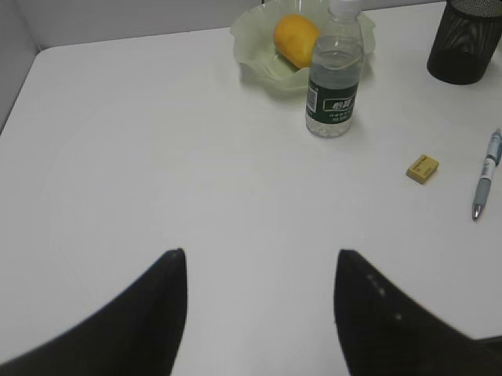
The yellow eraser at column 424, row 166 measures 0.9 in across.
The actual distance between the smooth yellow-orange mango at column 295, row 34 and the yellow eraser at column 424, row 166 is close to 10.4 in.
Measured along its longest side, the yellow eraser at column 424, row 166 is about 1.3 in.
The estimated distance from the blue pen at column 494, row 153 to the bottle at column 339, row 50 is 8.9 in.
